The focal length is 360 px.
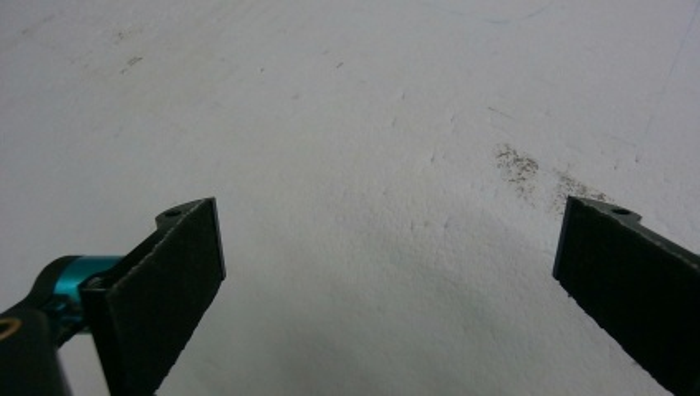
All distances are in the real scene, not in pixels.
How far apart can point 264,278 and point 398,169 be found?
0.07m

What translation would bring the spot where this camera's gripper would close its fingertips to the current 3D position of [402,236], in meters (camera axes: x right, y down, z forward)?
(0.012, 0.009, 0.032)

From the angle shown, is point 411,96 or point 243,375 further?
point 411,96

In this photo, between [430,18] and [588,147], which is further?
[430,18]

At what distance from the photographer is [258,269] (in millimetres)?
142

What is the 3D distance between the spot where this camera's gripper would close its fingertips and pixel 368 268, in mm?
33

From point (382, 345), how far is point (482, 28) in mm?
185

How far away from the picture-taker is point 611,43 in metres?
0.19

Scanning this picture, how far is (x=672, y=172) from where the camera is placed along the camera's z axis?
15.0 cm

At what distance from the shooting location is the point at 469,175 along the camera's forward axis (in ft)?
0.51

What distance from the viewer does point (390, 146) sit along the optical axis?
168 millimetres

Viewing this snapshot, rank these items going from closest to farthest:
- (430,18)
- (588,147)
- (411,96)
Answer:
(588,147)
(411,96)
(430,18)

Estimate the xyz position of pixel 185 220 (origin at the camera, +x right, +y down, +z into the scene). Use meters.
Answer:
(-0.036, 0.005, 0.078)

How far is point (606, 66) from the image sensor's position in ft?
0.61

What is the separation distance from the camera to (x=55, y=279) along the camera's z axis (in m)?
0.07

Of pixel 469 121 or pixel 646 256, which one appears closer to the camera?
pixel 646 256

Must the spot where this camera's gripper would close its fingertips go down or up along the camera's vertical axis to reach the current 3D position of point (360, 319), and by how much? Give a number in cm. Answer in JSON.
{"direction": "down", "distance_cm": 3.7}

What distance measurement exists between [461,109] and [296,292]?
11.7cm

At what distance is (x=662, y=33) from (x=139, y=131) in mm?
286

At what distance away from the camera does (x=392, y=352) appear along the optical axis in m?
0.12

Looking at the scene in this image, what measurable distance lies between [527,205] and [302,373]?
0.11 metres

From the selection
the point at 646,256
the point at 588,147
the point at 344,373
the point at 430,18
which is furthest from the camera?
the point at 430,18

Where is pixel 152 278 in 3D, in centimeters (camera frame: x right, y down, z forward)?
(-3.6, 1.5, 6.6)

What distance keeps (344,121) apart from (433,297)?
95 millimetres

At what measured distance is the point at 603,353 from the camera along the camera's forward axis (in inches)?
4.62

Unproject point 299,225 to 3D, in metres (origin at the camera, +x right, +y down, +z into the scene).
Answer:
(-0.021, 0.012, 0.150)

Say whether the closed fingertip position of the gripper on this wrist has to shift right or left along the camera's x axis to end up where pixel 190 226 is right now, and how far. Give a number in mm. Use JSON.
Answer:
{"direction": "left", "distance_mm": 44}
